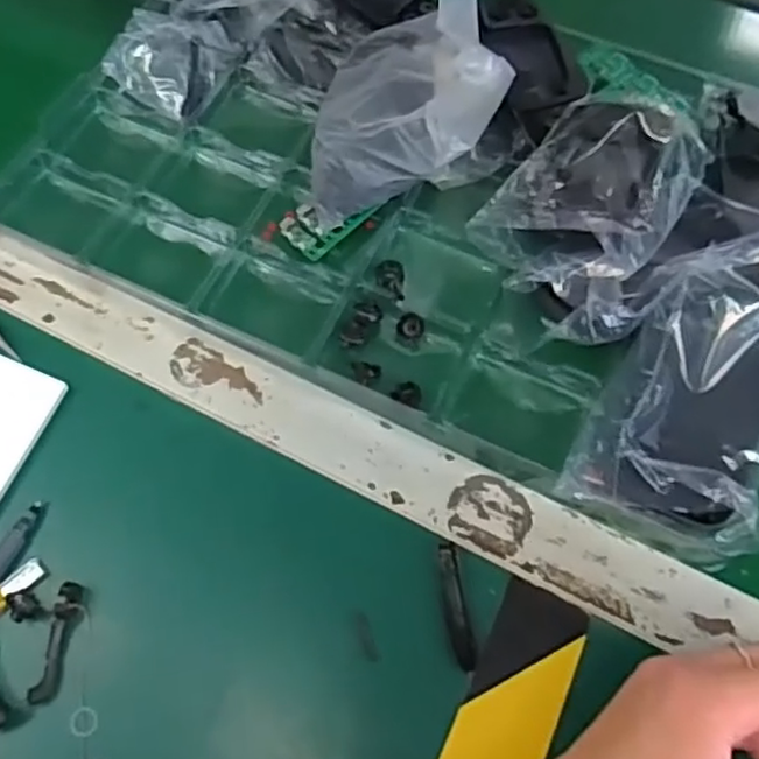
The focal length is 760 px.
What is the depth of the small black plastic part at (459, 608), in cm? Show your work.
Endpoints: (441, 542), (469, 674)
Real span ≈ 6.1 cm
Span in pixels = √((469 − 441)² + (674 − 542)²) = 135 px
Distance = focal length × real span / span in pixels = 760 × 6.1 / 135 = 34.3 cm
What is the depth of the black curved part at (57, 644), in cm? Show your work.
Endpoints: (76, 582), (37, 707)
Real span ≈ 5.9 cm
Span in pixels = √((76 − 37)² + (707 − 582)²) = 131 px
Distance = focal length × real span / span in pixels = 760 × 5.9 / 131 = 34.2 cm
